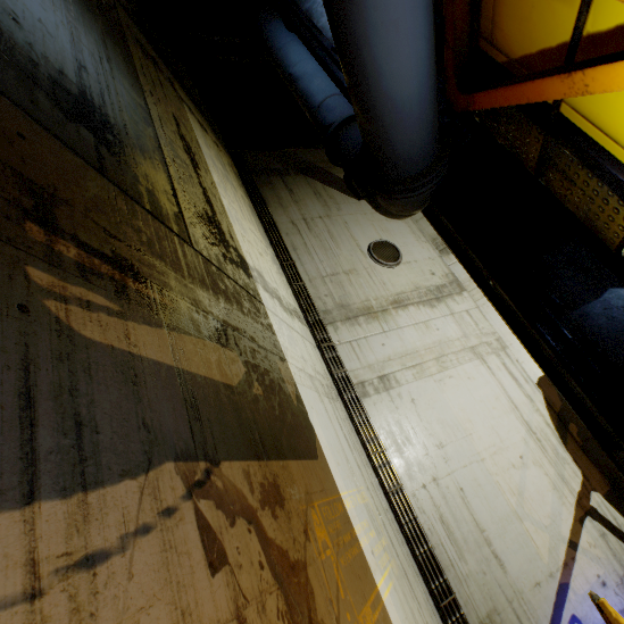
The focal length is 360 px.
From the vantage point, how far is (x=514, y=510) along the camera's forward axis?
561cm

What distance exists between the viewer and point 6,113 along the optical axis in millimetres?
1979

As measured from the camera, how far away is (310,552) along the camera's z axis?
2449 millimetres

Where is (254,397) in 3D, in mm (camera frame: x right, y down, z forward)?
(-465, 688, 2940)

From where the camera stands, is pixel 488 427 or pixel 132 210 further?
pixel 488 427

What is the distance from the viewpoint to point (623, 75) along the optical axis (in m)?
1.24

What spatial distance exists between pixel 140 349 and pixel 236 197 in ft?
18.6

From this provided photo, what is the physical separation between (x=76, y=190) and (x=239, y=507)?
2.06m

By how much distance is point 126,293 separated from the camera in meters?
2.10

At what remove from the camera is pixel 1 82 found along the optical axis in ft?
6.84

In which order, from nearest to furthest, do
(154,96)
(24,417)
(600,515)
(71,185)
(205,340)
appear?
(24,417)
(71,185)
(205,340)
(154,96)
(600,515)

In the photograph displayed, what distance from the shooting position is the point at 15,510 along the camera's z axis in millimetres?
1052

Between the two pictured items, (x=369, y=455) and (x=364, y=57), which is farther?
(x=369, y=455)

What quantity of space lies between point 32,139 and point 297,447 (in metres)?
2.82

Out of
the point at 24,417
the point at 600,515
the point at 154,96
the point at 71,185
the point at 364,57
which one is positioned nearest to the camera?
the point at 24,417

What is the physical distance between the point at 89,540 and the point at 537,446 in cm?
721

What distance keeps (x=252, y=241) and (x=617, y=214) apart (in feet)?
17.0

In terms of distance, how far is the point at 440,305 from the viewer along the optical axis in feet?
25.8

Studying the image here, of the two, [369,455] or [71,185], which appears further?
[369,455]

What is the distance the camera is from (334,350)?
6.55m

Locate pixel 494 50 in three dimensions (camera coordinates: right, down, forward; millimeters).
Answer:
(1025, -1461, 2027)

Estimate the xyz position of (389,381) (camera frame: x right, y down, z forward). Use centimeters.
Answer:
(139, 125, 649)

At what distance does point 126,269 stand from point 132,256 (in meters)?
0.18
